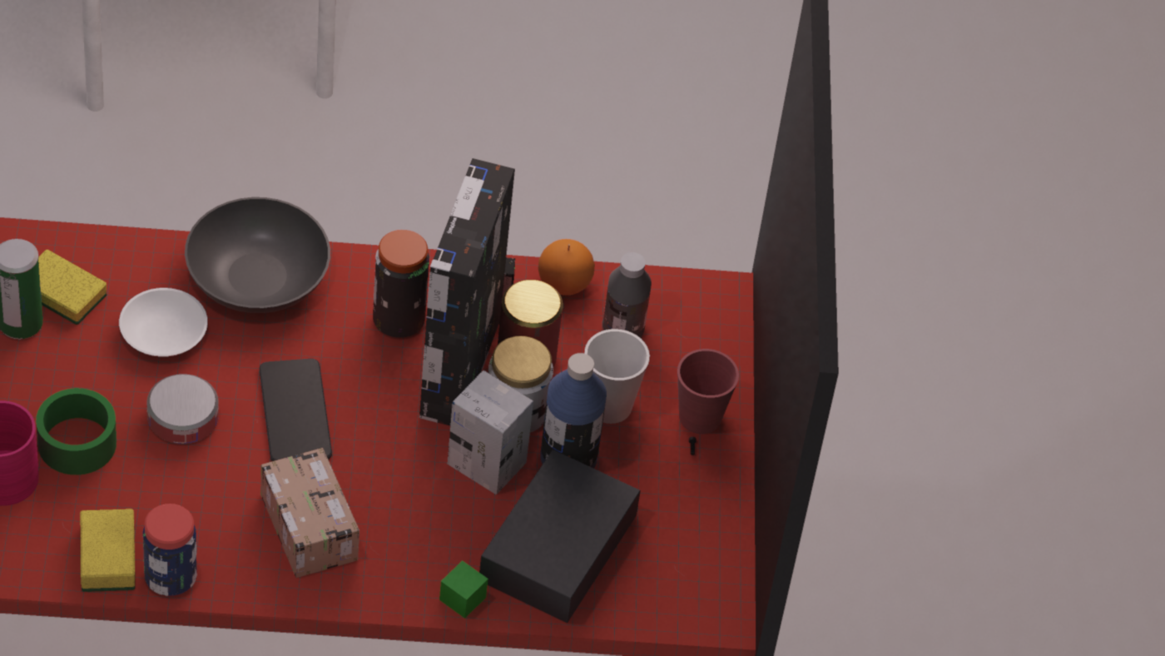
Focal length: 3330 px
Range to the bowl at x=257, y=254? It's roughly 4.16 m from the lens.
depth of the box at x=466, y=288 Looks like 3.82 m.
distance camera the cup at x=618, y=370 4.05 m or so.
